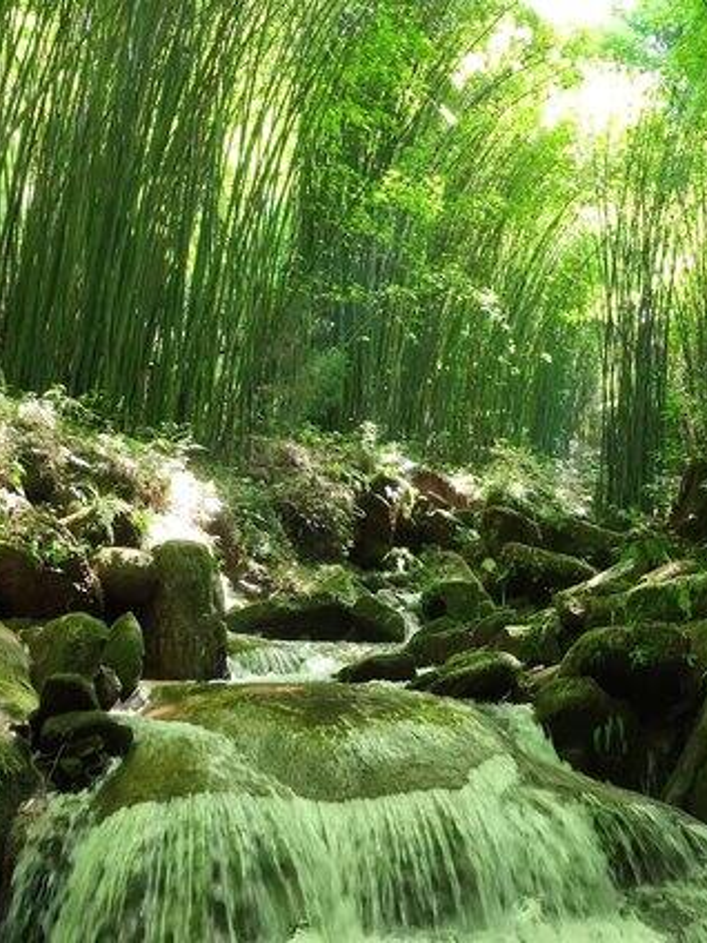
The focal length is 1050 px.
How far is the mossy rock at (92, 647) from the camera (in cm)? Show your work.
Endpoints: (28, 649), (145, 653)
True span ≈ 38.0 cm
Span in pixels = √((145 - 28)² + (653 - 649)²) = 117 px
Depth = focal length × true span / span in pixels = 1050 × 38.0 / 117 = 341.0 cm
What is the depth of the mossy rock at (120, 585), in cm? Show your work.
Endpoints: (119, 546), (119, 615)
True span ≈ 26.9 cm
Span in pixels = 615 - 546 = 69 px
Depth = focal length × true span / span in pixels = 1050 × 26.9 / 69 = 409.3 cm
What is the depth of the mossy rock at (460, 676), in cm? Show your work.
Endpoints: (410, 683), (522, 683)
True span ≈ 37.5 cm
Span in pixels = 522 - 410 = 112 px
Depth = focal length × true span / span in pixels = 1050 × 37.5 / 112 = 351.6 cm
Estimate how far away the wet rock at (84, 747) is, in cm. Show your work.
Endpoints: (35, 742), (133, 742)
True span ≈ 24.3 cm
Span in pixels = 133 - 35 = 98 px
Depth = focal length × true span / span in pixels = 1050 × 24.3 / 98 = 260.4 cm
